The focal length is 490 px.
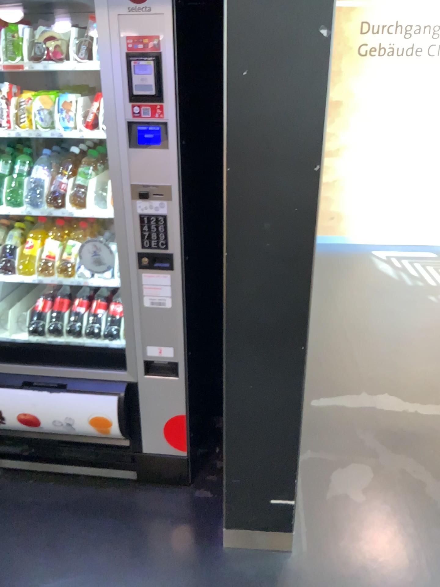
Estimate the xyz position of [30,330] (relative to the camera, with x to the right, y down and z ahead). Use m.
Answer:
(-0.82, 0.19, 2.12)

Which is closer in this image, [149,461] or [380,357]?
[149,461]

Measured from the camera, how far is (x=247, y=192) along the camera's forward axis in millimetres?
1260

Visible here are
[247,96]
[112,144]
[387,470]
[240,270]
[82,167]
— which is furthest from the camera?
[387,470]

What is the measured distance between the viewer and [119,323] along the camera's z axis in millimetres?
1963

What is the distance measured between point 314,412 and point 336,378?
359mm

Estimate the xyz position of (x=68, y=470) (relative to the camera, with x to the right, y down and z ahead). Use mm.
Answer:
(-629, 765, 2059)

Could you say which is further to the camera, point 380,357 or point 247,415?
point 380,357

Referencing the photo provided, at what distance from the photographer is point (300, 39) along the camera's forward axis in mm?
1109

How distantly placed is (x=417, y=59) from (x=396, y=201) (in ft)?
4.06

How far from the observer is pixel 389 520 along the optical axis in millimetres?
1869

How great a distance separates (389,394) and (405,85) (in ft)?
9.74

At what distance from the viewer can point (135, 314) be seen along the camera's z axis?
172 centimetres

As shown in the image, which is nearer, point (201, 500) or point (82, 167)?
point (82, 167)

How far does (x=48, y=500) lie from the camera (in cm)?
196

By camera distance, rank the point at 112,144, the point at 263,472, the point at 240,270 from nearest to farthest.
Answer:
the point at 240,270
the point at 112,144
the point at 263,472

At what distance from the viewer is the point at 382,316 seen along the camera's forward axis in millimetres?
3412

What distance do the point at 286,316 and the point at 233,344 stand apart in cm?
17

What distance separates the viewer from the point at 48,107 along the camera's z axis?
1.68 meters

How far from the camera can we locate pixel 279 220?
1.28 meters

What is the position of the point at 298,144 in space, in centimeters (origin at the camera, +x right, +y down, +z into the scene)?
(19, -35, 120)

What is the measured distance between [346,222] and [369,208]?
9.8 inches

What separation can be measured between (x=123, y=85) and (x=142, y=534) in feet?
5.07
